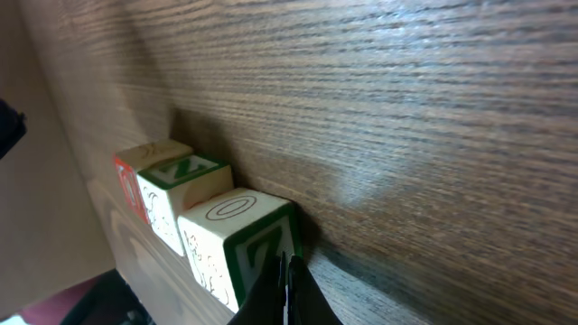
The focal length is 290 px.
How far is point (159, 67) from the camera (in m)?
0.14
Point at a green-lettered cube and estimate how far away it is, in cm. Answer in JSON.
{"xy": [237, 228], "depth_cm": 8.9}
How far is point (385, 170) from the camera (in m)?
0.07
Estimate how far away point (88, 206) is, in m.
0.50
